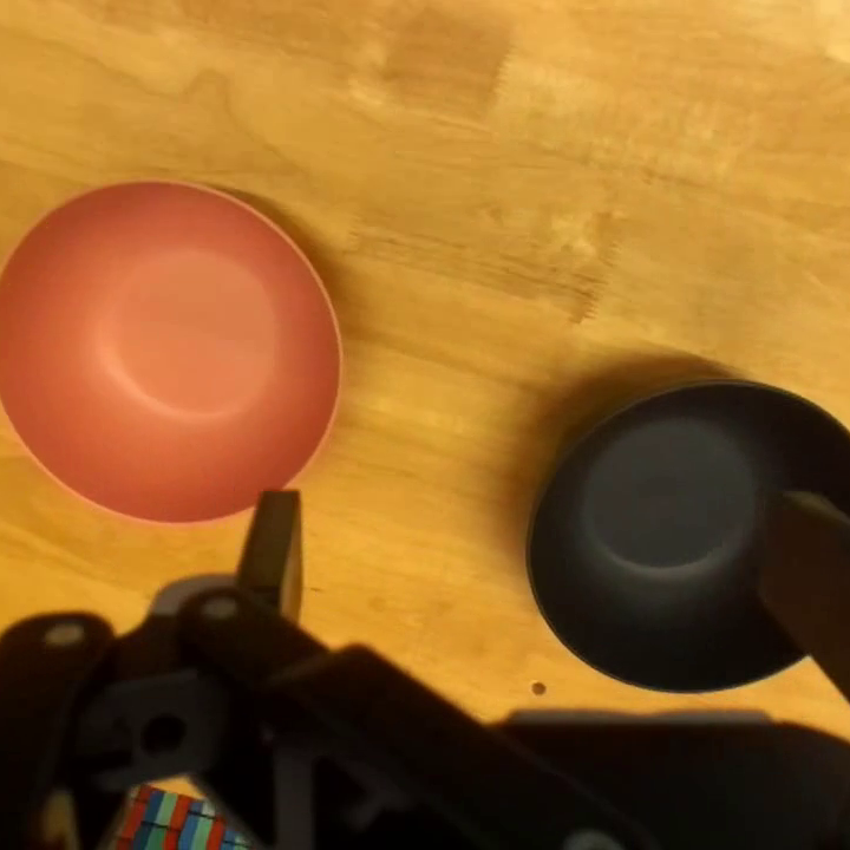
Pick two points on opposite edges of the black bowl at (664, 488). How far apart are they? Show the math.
Actual size: about 17.3 cm
Edges: (606, 672), (791, 393)
Apparent size = sqrt((791 - 606)^2 + (672 - 393)^2) = 335 px
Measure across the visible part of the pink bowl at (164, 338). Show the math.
Actual size: about 16.8 cm
Edges: (165, 182), (165, 522)
Apparent size = 522 - 182 = 340 px
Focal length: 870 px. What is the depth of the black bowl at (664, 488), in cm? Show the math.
Depth = focal length * actual size / apparent size = 870 * 17.3 / 335 = 44.9 cm
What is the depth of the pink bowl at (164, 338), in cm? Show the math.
Depth = focal length * actual size / apparent size = 870 * 16.8 / 340 = 43.0 cm
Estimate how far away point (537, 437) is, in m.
0.481
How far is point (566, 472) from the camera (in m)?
0.461
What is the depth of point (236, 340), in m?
0.468
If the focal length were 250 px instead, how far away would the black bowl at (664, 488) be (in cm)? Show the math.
Depth = focal length * actual size / apparent size = 250 * 17.3 / 335 = 12.9 cm
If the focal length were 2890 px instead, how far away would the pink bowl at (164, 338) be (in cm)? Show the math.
Depth = focal length * actual size / apparent size = 2890 * 16.8 / 340 = 142.8 cm
